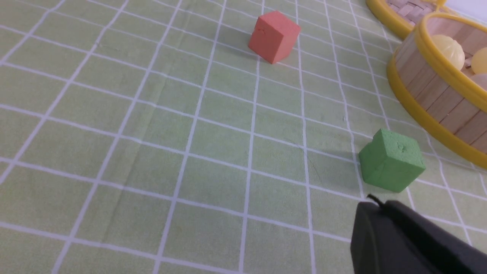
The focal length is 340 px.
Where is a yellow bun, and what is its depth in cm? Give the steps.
Pixel: (449, 46)
Edges: (437, 34), (464, 63)
Apparent size = √((464 − 437)² + (63 − 34)²) = 40 px
True size ≈ 4.4 cm
Depth = focal length × true size / apparent size = 340 × 4.4 / 40 = 37.4 cm
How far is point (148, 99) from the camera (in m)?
0.270
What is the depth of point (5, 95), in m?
0.230
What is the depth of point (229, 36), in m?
0.371
